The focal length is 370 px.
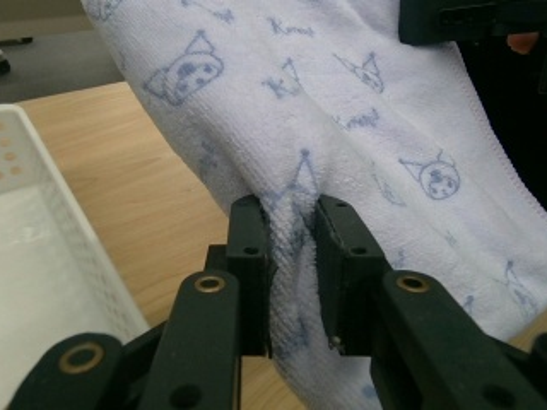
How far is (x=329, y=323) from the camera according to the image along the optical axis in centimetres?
8.6

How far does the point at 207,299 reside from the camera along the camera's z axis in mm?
65

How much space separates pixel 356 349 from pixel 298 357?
17 mm

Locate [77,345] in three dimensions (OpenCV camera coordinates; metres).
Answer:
(-0.031, 0.022, 0.056)

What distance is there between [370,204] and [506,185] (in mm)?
108

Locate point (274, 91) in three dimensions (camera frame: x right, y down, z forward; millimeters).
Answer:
(0, -34, 110)

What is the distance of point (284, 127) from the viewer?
10.5 centimetres

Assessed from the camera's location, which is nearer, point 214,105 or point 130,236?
point 214,105

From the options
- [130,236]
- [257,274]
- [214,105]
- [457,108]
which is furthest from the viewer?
[130,236]

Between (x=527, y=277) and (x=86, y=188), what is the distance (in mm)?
355

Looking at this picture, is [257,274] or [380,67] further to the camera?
[380,67]

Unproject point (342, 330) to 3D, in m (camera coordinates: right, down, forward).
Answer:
(0.015, 0.027, 0.081)

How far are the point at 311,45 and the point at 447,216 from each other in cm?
9.3

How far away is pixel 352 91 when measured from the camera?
16.5cm

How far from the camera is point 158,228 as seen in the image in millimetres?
336

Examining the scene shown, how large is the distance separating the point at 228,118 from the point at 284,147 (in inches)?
0.67

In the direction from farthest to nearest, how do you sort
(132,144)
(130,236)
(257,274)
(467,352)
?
(132,144), (130,236), (257,274), (467,352)

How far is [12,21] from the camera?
1.124m

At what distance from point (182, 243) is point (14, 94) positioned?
61.38 inches

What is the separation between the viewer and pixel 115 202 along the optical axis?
0.351m

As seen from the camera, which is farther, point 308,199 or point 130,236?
point 130,236

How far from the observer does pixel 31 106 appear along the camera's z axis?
0.445 metres

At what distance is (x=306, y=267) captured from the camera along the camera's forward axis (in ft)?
0.320
